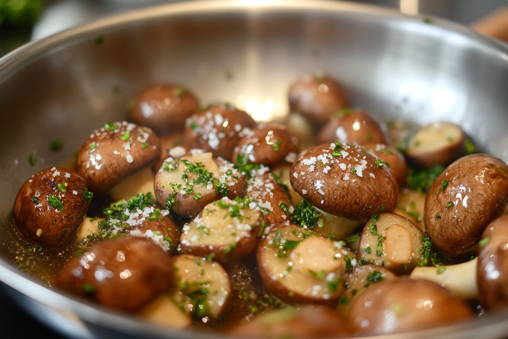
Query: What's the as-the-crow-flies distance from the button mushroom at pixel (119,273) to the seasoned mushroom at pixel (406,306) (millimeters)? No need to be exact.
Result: about 104 millimeters
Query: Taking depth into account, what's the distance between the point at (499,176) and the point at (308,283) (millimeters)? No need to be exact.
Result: about 96 millimeters
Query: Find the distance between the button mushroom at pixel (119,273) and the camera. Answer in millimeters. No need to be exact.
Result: about 212 millimeters
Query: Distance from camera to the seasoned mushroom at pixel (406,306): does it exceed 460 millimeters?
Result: no
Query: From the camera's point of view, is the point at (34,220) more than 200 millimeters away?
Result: yes
